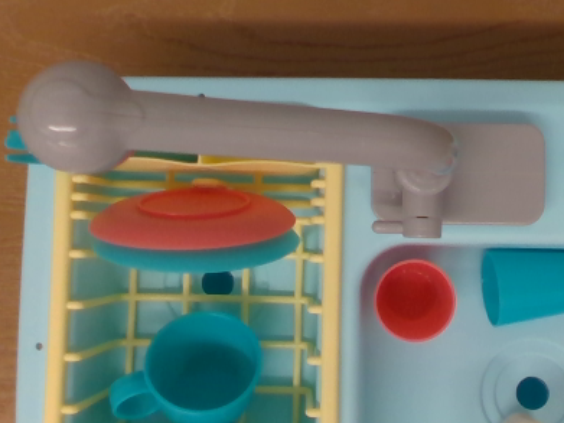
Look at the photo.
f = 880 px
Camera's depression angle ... 84°
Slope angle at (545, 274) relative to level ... 14°
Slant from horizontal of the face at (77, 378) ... 78°
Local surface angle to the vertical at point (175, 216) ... 23°
